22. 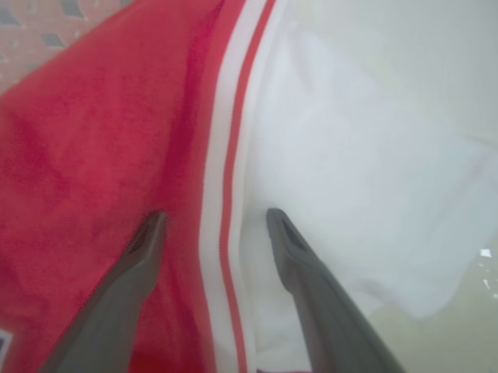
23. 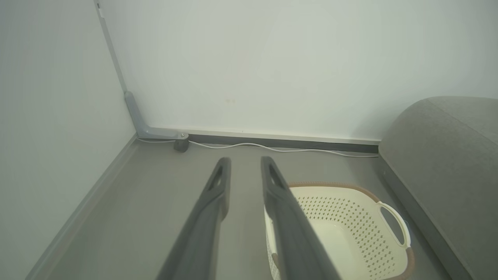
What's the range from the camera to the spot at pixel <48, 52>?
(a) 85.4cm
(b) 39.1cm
(b)
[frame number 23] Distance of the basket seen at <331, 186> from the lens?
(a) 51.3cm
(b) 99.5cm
(a)
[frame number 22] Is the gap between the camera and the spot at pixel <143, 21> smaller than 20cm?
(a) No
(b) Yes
(b)
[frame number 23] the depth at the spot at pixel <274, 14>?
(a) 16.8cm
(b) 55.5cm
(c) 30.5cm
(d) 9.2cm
(b)
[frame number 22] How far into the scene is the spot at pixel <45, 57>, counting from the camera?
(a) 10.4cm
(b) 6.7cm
(a)
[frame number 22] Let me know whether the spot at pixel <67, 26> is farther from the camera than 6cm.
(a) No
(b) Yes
(b)
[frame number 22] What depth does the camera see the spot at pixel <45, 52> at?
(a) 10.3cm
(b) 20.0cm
(a)
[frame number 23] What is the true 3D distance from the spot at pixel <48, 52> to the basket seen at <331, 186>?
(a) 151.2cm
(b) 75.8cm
(b)
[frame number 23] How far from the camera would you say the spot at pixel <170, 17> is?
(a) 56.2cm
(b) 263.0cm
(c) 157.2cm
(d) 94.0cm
(a)
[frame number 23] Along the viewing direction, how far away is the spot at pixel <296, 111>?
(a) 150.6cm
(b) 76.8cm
(b)
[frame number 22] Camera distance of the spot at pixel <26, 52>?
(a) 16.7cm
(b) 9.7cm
(b)
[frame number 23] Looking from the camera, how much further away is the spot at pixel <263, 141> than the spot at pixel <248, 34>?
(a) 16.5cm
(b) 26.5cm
(b)
